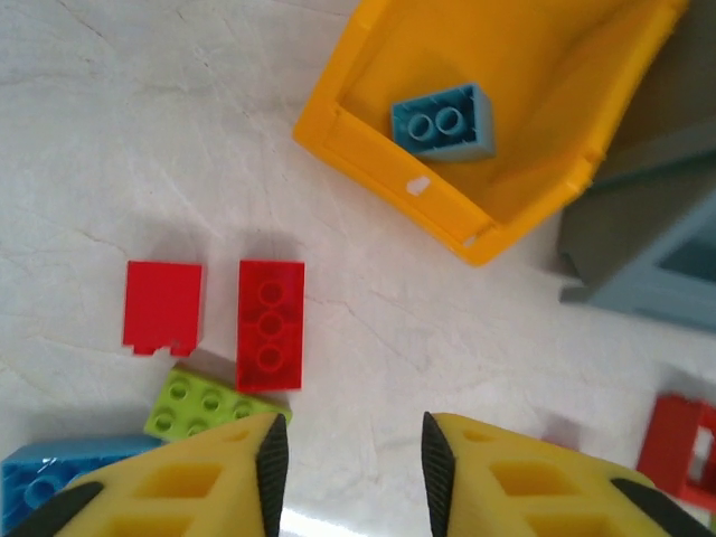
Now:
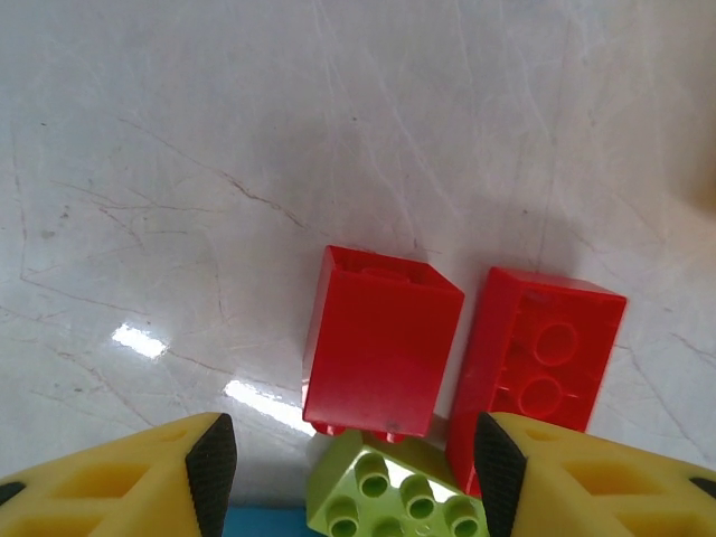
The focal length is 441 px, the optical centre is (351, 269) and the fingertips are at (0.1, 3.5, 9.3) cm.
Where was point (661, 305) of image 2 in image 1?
[356, 275]
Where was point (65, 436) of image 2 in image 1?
out of view
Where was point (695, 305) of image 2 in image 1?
[377, 272]
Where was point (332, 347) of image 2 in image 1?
[134, 303]
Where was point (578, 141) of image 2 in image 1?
[280, 189]
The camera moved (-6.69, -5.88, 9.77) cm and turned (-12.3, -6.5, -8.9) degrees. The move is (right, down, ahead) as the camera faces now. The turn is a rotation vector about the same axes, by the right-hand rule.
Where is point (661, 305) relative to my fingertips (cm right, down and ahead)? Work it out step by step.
Same point in image 1: (356, 275)
Lens distortion: small
With the camera's turn undone = (356, 275) rotated by (12.3, 6.5, 8.9) degrees = (413, 184)
Parallax in x = 413 − 661 = -248 px
Pixels from centre = 413 − 351 = 62 px
Depth = (focal length × move right − pixels from centre × move ahead) ÷ parallax = (441 × (-6.69) − 62 × 9.77) ÷ (-248) = (-2950.29 − 605.74) ÷ (-248) = -3556.03 ÷ (-248) = 14.3 cm
Right of the camera ≈ 10.2 cm
Down from the camera ≈ 1.2 cm
From the fingertips = (right, down, depth) − fingertips = (10.2, 1.2, 14.3) − (0.1, 3.5, 9.3) = (10.1, -2.3, 5.0) cm
Between the fingers? no
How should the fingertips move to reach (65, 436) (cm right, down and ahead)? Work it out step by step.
Same point in image 1: out of view, so can't triangulate
Depth ≈ 13.2 cm
Right of the camera ≈ -8.7 cm
Down from the camera ≈ 5.1 cm
From the fingertips = (right, down, depth) − fingertips = (-8.7, 5.1, 13.2) − (0.1, 3.5, 9.3) = (-8.8, 1.6, 3.9) cm
Between the fingers? no
